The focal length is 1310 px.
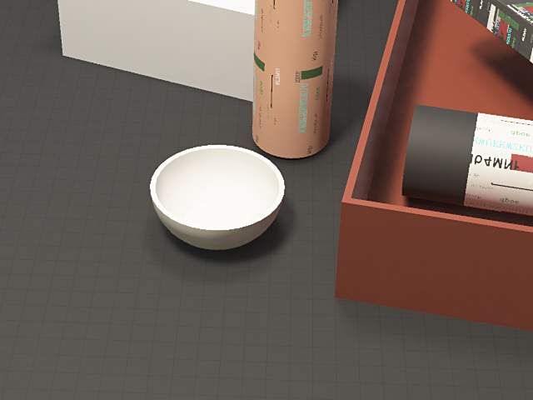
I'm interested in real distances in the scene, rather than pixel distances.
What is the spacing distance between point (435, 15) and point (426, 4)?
1.7 cm

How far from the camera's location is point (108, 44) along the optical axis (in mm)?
960

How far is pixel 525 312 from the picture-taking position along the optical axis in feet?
2.506

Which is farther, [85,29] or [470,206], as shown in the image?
[85,29]

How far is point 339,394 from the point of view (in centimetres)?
73.1

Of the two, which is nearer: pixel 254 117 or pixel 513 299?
pixel 513 299

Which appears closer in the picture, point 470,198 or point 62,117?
point 470,198

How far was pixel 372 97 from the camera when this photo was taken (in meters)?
0.821

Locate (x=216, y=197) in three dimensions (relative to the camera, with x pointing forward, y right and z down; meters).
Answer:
(0.851, -0.032, -0.001)

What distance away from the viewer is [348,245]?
0.762 metres

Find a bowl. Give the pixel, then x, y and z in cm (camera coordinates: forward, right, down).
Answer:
(217, 196), at (85.2, -3.2, -0.2)

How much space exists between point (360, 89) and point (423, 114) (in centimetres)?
13.6

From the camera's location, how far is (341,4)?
104.8 centimetres

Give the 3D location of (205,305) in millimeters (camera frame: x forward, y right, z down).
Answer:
(783, -37, 63)

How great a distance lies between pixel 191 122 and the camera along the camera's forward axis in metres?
0.922

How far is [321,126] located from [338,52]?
0.432ft

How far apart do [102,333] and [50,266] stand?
0.223 feet

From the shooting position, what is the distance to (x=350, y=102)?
0.945 meters
